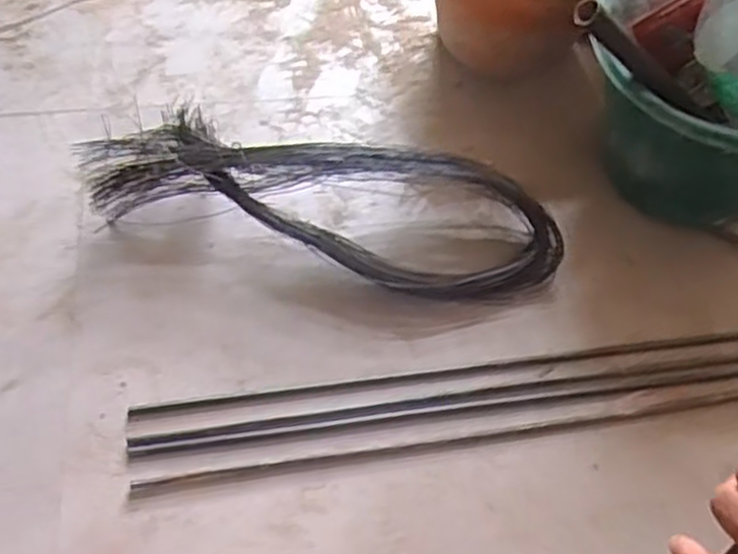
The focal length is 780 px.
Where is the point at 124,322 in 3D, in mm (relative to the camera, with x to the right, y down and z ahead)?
(-228, 42, 715)

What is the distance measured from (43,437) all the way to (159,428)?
9.8cm

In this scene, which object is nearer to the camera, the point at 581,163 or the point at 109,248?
the point at 109,248

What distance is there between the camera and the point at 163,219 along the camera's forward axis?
0.782m

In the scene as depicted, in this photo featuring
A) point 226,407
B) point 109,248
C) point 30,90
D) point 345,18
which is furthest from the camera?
point 345,18

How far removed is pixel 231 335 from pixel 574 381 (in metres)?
0.318

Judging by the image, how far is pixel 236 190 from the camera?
2.411 ft

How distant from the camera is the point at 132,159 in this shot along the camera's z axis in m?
0.737

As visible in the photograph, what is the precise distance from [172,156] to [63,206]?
13.4 cm

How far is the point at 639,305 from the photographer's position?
2.518 ft

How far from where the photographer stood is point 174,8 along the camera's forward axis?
0.942 meters

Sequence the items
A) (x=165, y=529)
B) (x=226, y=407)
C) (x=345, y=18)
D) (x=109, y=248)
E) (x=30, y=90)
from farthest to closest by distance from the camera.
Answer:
(x=345, y=18)
(x=30, y=90)
(x=109, y=248)
(x=226, y=407)
(x=165, y=529)

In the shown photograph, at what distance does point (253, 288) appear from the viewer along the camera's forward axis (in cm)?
74.6

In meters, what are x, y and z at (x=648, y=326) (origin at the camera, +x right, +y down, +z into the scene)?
(0.269, 0.047, 0.756)

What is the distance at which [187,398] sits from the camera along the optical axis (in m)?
0.686

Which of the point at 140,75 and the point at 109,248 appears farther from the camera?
the point at 140,75

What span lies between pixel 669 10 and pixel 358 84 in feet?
1.153

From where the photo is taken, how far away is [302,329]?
73.0cm

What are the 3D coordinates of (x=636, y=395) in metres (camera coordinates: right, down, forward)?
(0.243, 0.108, 0.715)

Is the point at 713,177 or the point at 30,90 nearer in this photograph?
the point at 713,177

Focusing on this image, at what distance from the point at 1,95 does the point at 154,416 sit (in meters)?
0.435

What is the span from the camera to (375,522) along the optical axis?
0.632 meters

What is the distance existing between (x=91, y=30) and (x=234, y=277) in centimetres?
38.7
